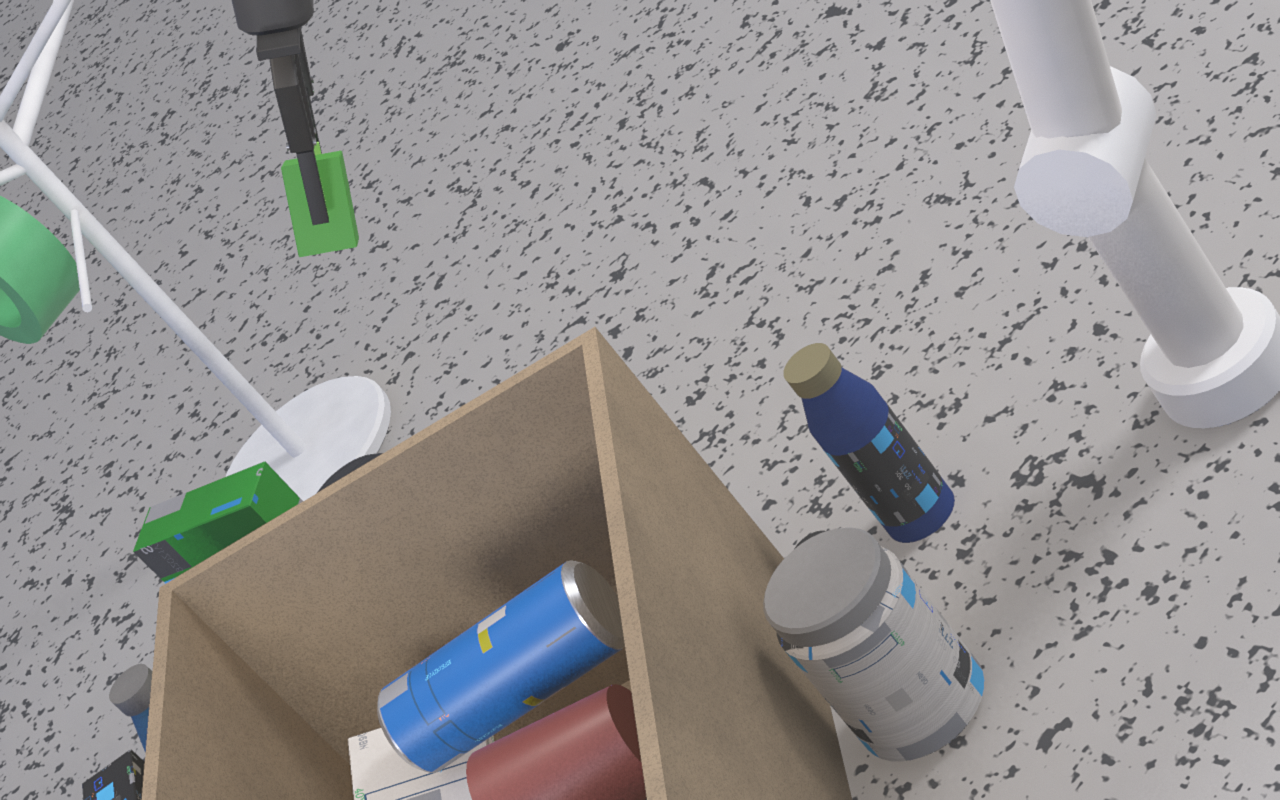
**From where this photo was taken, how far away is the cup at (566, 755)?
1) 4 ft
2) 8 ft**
1

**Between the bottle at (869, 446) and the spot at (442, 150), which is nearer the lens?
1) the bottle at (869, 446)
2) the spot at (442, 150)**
1

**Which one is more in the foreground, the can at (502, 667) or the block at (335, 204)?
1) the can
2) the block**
1

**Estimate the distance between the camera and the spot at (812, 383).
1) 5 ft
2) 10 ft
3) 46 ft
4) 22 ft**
1

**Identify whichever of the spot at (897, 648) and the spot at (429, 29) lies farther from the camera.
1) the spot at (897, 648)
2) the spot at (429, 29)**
2

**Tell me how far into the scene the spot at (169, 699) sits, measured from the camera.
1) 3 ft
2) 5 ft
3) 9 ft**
2

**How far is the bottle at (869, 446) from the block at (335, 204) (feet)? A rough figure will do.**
1 ft

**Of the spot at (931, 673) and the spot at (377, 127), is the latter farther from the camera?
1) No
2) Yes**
2

